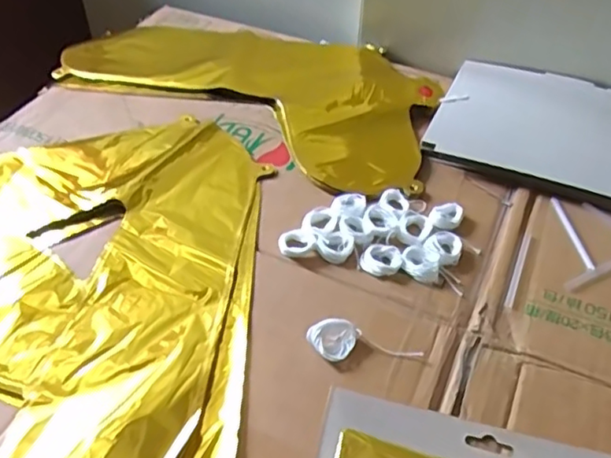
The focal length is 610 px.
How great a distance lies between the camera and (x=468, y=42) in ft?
2.44

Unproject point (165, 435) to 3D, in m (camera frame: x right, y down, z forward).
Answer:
(-0.082, 0.121, 0.359)

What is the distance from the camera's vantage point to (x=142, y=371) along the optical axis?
393 mm

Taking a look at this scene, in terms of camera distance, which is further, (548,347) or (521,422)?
(548,347)

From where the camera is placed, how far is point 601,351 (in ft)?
1.38

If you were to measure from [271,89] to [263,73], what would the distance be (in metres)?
0.03

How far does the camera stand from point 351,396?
1.277ft

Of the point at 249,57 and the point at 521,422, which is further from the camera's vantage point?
the point at 249,57

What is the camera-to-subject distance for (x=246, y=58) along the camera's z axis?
0.67 meters

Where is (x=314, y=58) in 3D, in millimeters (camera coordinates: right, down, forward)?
(10, -190, 681)

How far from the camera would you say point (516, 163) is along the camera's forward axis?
1.849ft

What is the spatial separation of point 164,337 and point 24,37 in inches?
42.60

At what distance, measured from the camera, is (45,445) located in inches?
13.86

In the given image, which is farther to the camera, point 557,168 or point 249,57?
point 249,57

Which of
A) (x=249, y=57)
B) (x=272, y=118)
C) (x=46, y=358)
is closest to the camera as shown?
(x=46, y=358)

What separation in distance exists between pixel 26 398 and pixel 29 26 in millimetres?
1092

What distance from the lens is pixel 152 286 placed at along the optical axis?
447 millimetres

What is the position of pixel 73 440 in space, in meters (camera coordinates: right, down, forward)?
(-0.135, 0.123, 0.357)

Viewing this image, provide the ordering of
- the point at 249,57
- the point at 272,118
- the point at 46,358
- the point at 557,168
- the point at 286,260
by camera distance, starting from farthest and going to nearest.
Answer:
the point at 249,57 → the point at 272,118 → the point at 557,168 → the point at 286,260 → the point at 46,358

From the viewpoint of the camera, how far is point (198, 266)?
0.46 metres

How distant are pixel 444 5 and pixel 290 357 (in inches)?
19.47

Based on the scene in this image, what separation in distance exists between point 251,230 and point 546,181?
27.0 centimetres

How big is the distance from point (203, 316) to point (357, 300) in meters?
0.11
